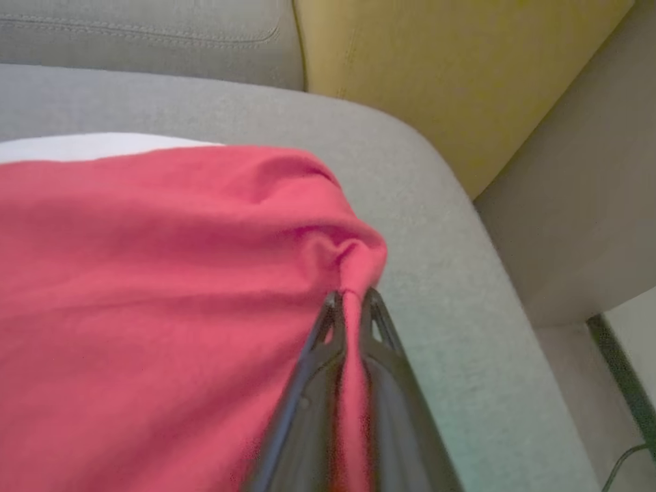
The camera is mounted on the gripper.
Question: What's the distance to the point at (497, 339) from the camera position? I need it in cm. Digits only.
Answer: 18.7

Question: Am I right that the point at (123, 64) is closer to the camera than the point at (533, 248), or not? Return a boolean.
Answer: true

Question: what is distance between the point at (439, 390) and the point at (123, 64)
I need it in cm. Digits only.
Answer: 40.6

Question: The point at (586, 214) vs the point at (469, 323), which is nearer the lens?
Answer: point at (469, 323)

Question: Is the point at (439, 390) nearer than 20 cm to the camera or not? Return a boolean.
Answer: true

